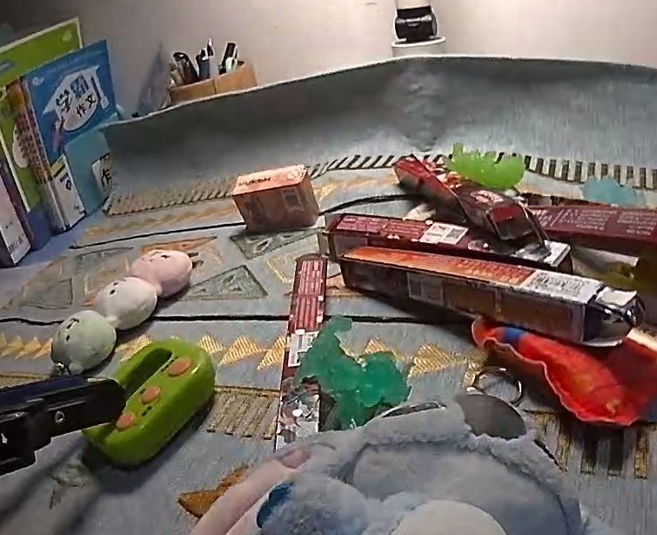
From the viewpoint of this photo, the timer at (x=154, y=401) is 23.8 cm away.
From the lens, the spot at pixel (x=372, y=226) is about 32.6 cm away.
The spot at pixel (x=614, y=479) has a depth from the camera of 16.5 cm.
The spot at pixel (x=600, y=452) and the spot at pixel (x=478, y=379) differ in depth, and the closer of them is the spot at pixel (x=600, y=452).
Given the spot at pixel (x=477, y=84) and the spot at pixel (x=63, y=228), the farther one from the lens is the spot at pixel (x=63, y=228).
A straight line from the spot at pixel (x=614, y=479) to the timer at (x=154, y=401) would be 20.2 cm long.
